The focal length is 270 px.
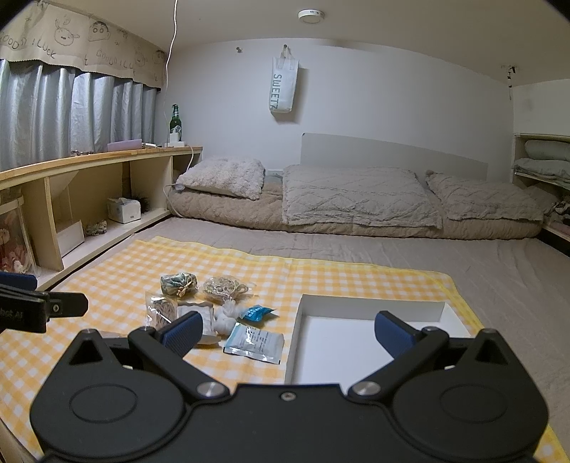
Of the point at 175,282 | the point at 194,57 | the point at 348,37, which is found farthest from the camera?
the point at 194,57

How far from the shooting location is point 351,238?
100.6cm

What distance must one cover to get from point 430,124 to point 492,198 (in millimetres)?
531

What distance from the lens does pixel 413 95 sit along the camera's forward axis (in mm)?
1169

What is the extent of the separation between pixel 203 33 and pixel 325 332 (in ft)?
4.832

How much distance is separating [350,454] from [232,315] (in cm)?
46.3

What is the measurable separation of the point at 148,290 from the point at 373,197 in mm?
925

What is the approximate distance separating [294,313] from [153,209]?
904 mm

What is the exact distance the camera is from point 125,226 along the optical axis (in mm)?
862

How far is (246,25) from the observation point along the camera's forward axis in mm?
963

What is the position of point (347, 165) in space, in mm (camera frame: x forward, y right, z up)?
(1344, 301, 434)

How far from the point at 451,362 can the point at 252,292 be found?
1.856ft

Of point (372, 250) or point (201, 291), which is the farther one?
point (372, 250)

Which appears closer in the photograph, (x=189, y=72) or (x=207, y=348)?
(x=207, y=348)

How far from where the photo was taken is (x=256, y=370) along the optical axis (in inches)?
14.89

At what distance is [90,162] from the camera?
0.566 m

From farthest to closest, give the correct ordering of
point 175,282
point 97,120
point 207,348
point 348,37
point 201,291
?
point 348,37
point 97,120
point 201,291
point 175,282
point 207,348

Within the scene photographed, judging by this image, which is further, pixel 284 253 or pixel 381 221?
pixel 381 221

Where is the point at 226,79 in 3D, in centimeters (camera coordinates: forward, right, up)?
(121.9, -34.9, 91.7)

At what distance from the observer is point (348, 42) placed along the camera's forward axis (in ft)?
3.575

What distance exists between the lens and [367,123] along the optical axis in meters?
1.256

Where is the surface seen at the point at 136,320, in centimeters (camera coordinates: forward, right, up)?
(44.2, -30.0, -14.2)

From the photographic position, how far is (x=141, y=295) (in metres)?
0.526
